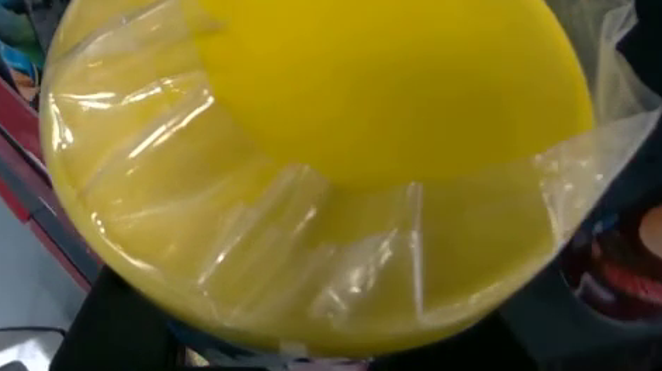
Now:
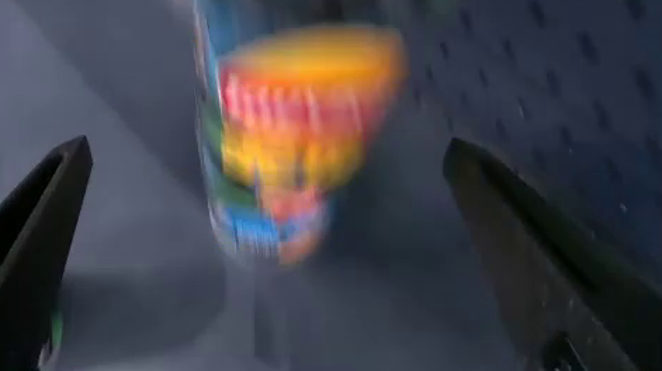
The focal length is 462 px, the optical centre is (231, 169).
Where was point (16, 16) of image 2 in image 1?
out of view
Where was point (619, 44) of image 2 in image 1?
out of view
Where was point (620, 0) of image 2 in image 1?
out of view
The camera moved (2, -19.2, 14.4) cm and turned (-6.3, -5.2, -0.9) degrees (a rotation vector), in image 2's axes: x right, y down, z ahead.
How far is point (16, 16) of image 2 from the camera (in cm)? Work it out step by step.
Same point in image 1: out of view, so can't triangulate
Depth ≈ 31.8 cm
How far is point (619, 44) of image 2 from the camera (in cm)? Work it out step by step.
Same point in image 1: out of view, so can't triangulate
Depth ≈ 18.4 cm
